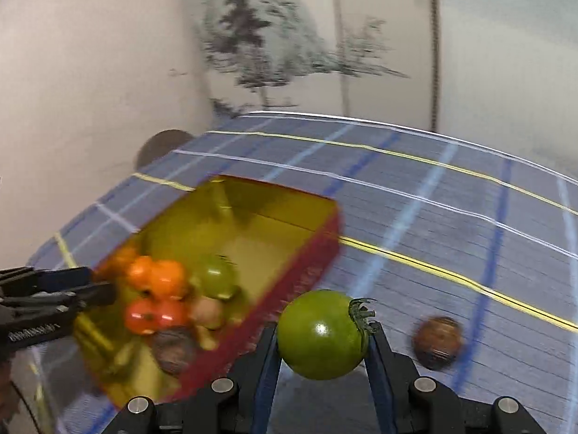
If the small orange at x=140, y=269 stays put and the green tomato at x=322, y=328 is nudged sideways toward it, is the green tomato at x=322, y=328 nudged right or left?
Left
Looking through the back of a transparency of this image, is the small orange at x=140, y=269 on the right or left of the green tomato at x=322, y=328?
Right
